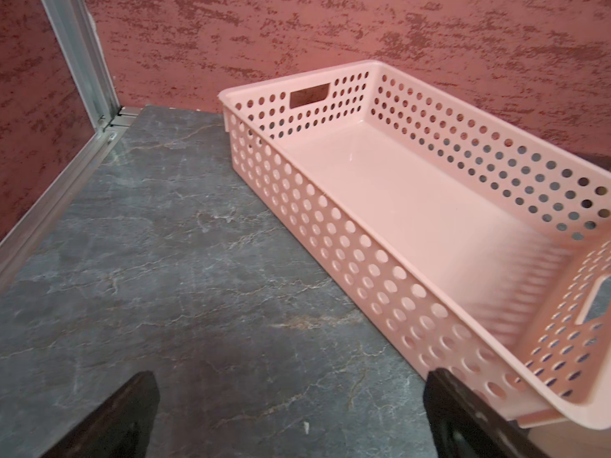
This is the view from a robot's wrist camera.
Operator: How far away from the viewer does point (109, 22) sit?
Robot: Depth: 35.3 centimeters.
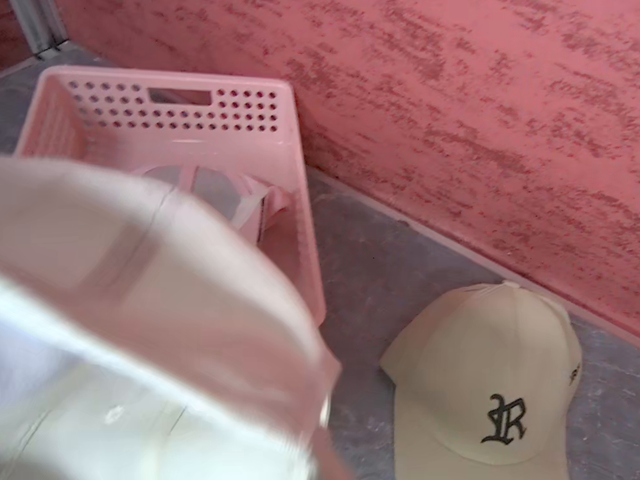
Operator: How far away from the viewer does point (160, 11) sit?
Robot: Depth: 63.2 centimeters.
